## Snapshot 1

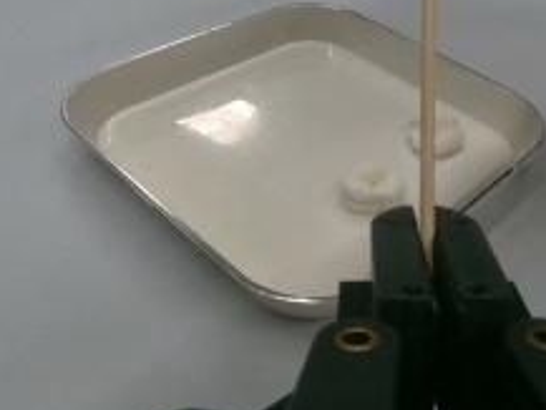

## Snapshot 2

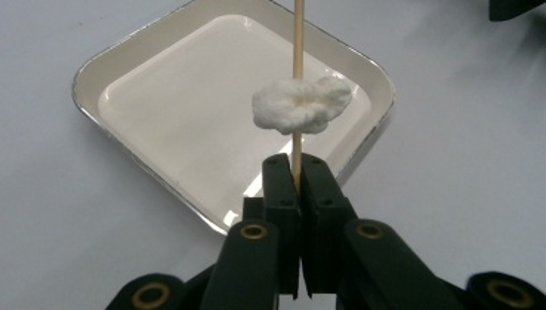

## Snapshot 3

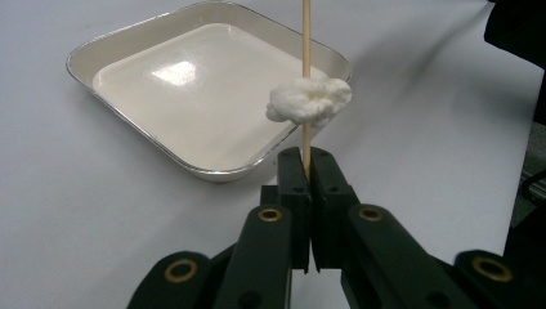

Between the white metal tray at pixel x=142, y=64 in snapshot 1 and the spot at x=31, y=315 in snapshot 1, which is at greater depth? The white metal tray at pixel x=142, y=64 in snapshot 1.
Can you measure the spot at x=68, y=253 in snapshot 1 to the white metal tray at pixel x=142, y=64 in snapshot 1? ~9.4 cm.
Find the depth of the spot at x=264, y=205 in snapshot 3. ~7.4 cm.
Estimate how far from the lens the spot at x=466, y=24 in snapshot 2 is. ~28.7 cm.
